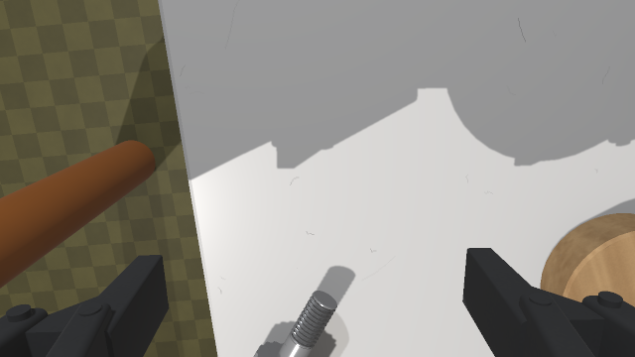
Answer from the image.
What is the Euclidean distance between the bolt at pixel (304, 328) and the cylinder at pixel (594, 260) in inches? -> 4.7 in or so.
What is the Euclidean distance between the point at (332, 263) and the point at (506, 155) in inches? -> 3.4 in or so.
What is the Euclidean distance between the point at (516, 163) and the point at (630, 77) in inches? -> 2.1 in or so.
